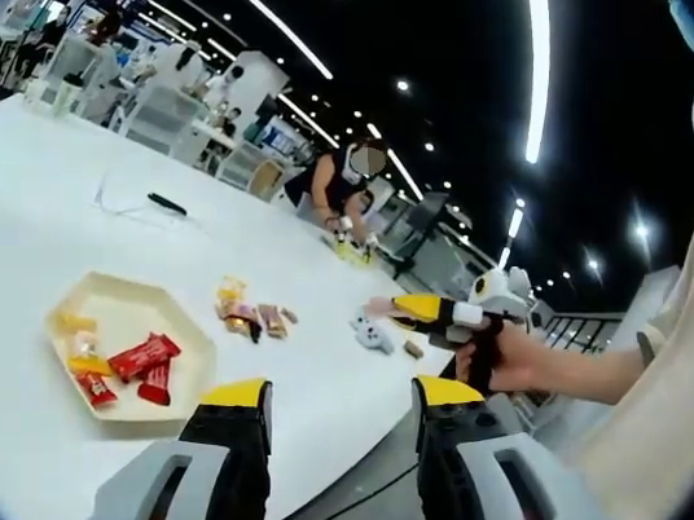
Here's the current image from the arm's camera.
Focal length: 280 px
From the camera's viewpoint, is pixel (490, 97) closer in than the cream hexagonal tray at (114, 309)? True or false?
false

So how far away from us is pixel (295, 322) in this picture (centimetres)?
around 57.6 cm

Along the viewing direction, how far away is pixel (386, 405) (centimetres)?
around 51.6 cm

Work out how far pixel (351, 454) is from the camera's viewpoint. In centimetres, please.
around 33.2 cm

